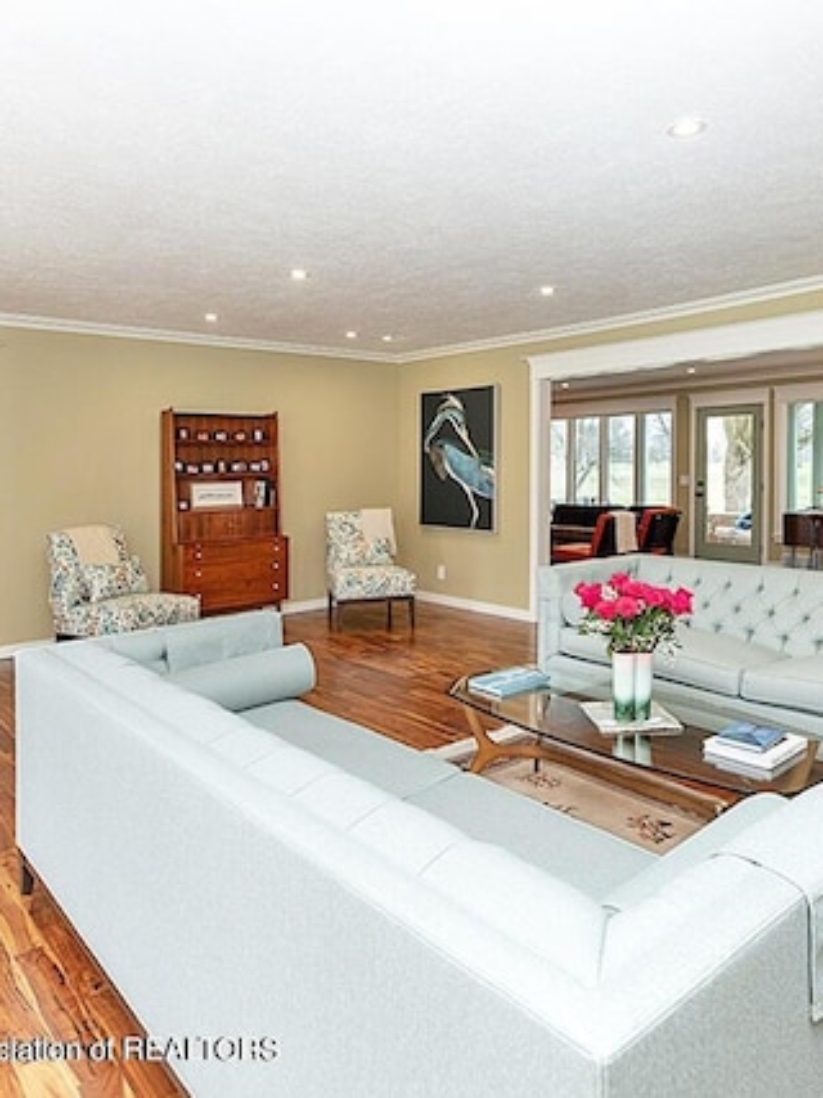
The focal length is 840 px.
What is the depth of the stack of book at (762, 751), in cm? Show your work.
Edges: (707, 738), (796, 762)
True span ≈ 29.2 cm
Span in pixels = √((796 - 707)² + (762 - 738)²) = 92 px
Distance from the camera = focal length · true span / span in pixels = 840 · 29.2 / 92 = 266.6 cm
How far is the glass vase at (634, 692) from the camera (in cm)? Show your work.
Edges: (632, 652), (632, 723)
True span ≈ 25.6 cm
Span in pixels = 723 - 652 = 71 px
Distance from the camera = focal length · true span / span in pixels = 840 · 25.6 / 71 = 302.9 cm
